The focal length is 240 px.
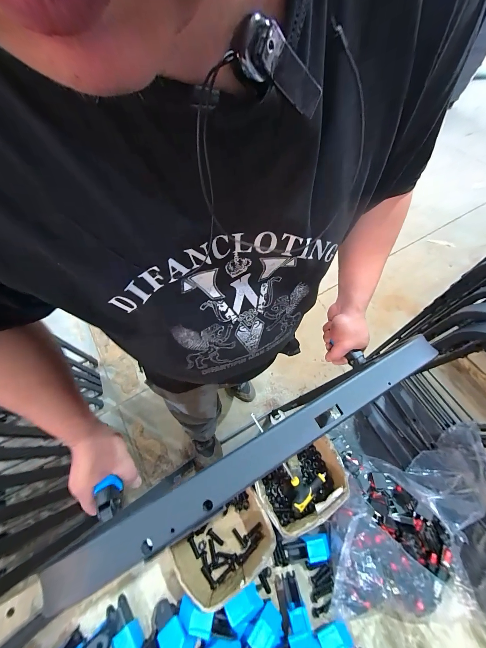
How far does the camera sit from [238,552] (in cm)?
42.3

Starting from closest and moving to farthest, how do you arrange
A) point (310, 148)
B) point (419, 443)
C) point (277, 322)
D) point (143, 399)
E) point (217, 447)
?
point (310, 148) → point (277, 322) → point (419, 443) → point (217, 447) → point (143, 399)

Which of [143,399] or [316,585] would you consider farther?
[143,399]

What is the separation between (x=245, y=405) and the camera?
130.4 cm

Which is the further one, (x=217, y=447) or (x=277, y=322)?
(x=217, y=447)

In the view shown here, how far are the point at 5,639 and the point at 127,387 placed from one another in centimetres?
100.5

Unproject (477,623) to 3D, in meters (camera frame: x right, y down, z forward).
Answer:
(0.385, 0.492, 0.392)

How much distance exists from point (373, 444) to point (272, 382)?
86.8 cm

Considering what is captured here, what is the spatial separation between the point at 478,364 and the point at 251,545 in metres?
1.68

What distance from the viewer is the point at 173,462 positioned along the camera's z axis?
119.8 centimetres

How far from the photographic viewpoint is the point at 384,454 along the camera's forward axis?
19.82 inches

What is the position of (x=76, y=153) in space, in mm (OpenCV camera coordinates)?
(-97, -100, 139)

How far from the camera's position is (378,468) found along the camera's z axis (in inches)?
18.99

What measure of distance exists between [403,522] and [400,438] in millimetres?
149

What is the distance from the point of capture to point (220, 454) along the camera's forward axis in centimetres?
110.3

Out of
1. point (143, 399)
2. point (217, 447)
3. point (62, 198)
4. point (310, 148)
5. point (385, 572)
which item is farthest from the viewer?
point (143, 399)

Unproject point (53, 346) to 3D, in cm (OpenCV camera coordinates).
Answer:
(-29.2, 3.4, 36.6)

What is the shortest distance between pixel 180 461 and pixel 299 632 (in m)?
0.93

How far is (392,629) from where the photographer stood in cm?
38.7

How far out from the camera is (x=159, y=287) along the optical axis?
21.9cm

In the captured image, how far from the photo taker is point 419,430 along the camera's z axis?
0.52 m

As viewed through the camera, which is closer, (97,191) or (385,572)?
(97,191)

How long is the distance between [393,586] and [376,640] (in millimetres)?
101
